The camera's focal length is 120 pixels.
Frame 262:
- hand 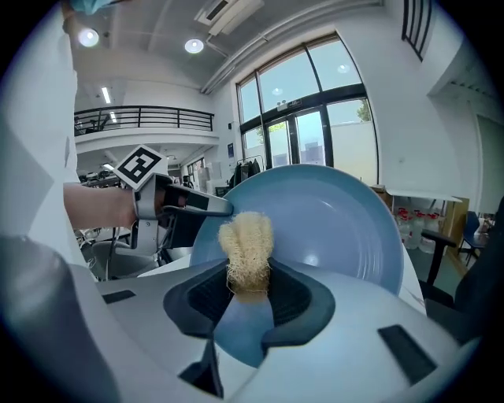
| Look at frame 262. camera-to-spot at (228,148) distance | 149.5 inches |
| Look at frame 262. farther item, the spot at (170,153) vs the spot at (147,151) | The spot at (170,153) |
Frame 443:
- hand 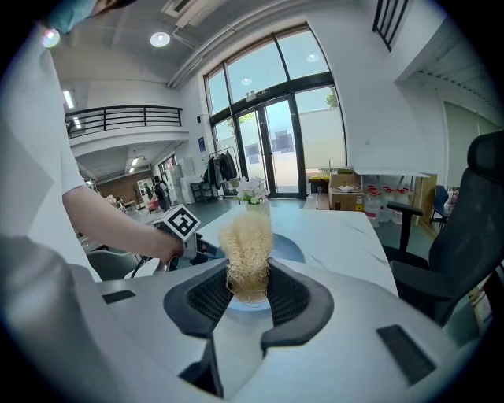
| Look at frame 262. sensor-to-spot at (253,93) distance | 117.4 inches |
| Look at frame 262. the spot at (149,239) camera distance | 5.1 inches |
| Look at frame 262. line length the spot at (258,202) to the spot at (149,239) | 6.8 inches |
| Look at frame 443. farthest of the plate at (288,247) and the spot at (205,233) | The spot at (205,233) |
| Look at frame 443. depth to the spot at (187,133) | 147.0 inches |
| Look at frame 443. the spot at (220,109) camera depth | 120.2 inches |
